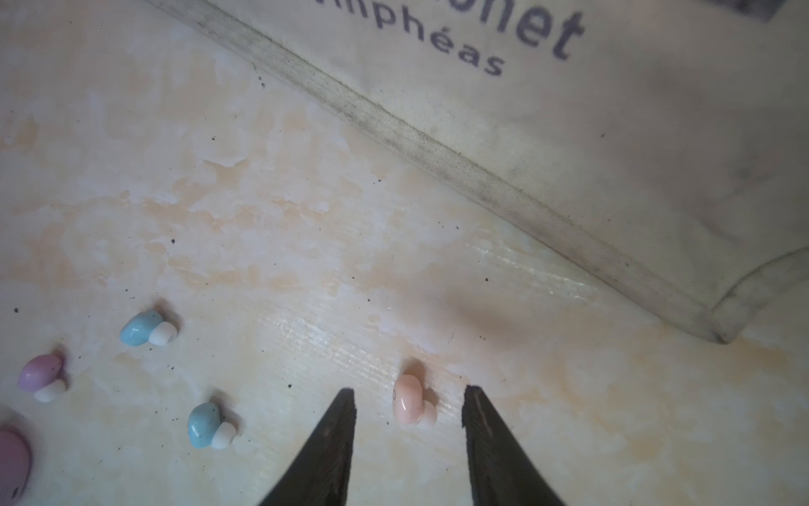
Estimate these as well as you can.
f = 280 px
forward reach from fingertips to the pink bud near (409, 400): 3.2 centimeters
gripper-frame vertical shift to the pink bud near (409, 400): down 4.2 centimeters
